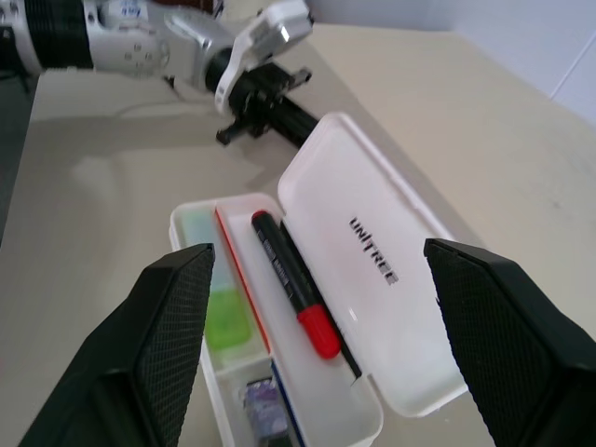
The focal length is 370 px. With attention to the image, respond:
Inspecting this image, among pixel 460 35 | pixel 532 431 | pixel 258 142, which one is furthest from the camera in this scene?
pixel 460 35

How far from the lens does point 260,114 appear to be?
1.067 feet

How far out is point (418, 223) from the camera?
0.197m

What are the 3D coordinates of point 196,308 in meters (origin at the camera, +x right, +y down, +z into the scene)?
(-0.023, 0.021, 0.088)

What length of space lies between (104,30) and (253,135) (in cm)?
14.2

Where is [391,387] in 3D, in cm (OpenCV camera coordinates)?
(5.4, 9.1, 19.9)

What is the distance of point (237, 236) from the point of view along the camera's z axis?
29.0cm

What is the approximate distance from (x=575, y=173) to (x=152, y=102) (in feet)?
1.657

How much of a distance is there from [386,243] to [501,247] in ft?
0.606

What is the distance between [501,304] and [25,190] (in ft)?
1.041

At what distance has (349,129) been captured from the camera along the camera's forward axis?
23.6 centimetres

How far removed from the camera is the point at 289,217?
28.3 cm

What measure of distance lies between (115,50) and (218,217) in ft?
0.514

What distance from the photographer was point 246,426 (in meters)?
0.199

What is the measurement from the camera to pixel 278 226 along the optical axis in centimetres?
30.2

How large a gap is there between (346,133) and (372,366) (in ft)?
0.473

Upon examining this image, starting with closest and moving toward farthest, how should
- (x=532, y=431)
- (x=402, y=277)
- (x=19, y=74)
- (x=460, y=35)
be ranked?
(x=532, y=431), (x=402, y=277), (x=19, y=74), (x=460, y=35)

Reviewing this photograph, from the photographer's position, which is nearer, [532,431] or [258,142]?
[532,431]

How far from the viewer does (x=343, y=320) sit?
234mm

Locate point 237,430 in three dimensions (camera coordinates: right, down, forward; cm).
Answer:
(-3.0, 11.4, 19.8)

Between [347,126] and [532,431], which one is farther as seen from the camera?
[347,126]

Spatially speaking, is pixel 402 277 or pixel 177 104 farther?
pixel 177 104

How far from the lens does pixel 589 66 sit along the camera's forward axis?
54.7 cm
